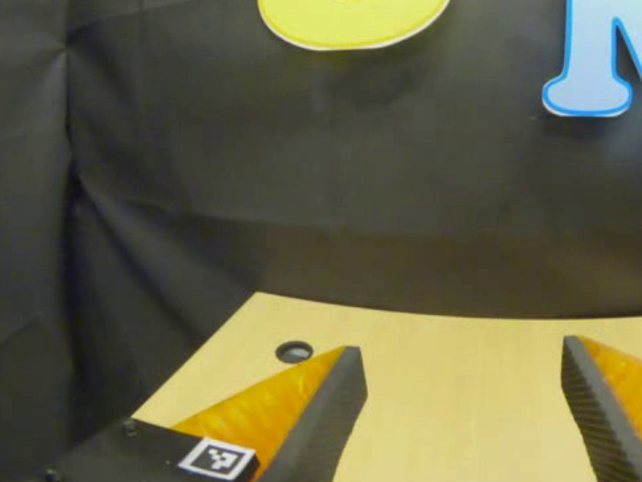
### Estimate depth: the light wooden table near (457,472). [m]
The camera is separated from the light wooden table near (457,472) by 0.381 metres.

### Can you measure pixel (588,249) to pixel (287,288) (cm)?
Measured in 3D, the distance from pixel (588,249) to pixel (287,288) is 52.1 centimetres.

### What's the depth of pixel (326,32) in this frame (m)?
In camera coordinates, pixel (326,32) has a depth of 0.543 metres.

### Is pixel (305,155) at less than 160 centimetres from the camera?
yep

